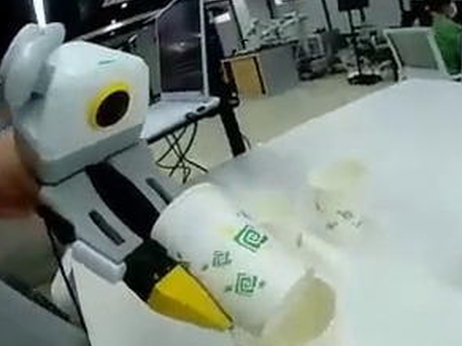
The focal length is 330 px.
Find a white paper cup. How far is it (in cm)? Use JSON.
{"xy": [337, 186], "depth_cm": 36.6}
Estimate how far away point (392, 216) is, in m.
0.421
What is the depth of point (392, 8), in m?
4.123
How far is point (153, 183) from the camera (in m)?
0.211
